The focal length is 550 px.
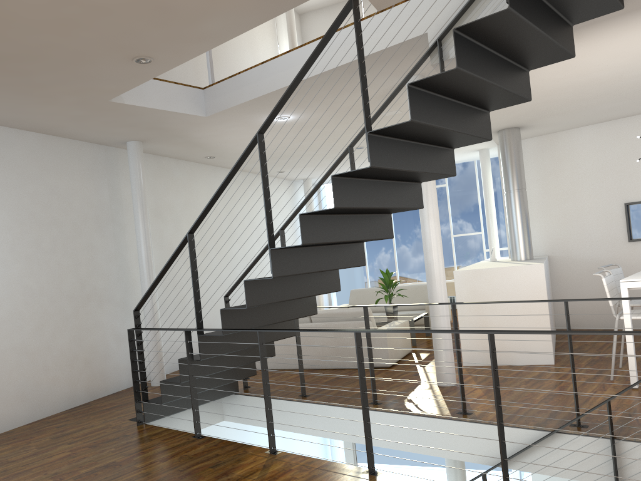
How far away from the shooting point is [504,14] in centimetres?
226

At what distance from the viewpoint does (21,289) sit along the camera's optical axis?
4506 mm

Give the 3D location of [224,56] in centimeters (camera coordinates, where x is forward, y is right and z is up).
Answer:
(475, -82, 170)

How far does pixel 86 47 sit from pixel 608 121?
16.8 feet

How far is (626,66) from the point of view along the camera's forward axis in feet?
12.8

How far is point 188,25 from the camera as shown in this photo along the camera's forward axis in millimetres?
2997

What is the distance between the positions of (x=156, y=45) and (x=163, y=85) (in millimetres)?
1350

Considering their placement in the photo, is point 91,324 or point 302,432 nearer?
point 302,432

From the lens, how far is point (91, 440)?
12.4 feet

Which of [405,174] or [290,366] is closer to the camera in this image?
[405,174]

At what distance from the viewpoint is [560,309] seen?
20.6ft

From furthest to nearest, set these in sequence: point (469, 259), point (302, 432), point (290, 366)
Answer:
point (469, 259) > point (290, 366) > point (302, 432)

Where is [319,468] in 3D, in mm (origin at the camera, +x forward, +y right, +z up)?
(2865, -5, -1103)

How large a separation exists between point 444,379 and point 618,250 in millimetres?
2885

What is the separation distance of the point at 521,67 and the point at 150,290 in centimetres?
280

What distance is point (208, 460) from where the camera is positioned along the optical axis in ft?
10.4

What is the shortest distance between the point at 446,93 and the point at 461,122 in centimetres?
24

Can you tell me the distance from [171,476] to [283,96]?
2133 mm

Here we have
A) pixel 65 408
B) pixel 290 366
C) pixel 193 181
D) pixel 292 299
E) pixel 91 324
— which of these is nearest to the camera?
pixel 292 299

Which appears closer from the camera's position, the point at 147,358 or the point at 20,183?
the point at 20,183

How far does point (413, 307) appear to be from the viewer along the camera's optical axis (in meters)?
7.67

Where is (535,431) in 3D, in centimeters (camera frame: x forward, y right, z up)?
(317, 123, -101)

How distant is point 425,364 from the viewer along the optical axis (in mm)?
5147
